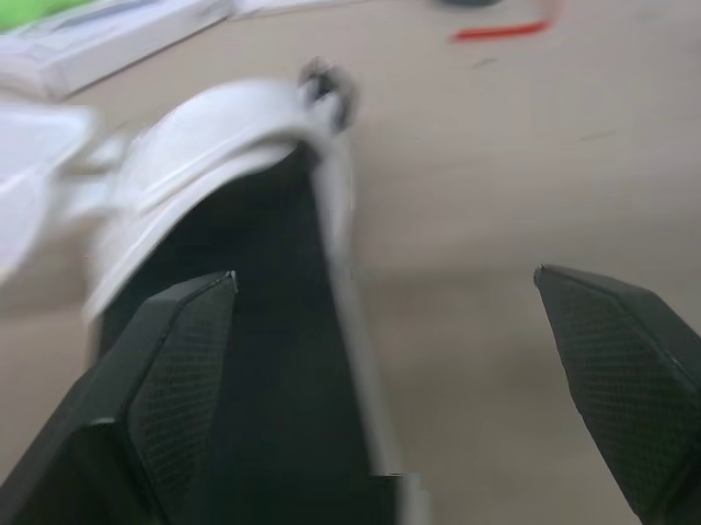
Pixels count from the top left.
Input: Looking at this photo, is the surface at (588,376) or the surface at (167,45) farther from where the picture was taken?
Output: The surface at (167,45).
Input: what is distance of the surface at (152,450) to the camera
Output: 61 mm.
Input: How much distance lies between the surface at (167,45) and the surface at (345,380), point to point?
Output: 427 mm.
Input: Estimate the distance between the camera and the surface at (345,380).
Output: 120 mm.
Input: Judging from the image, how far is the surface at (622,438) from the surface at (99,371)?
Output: 84 mm.
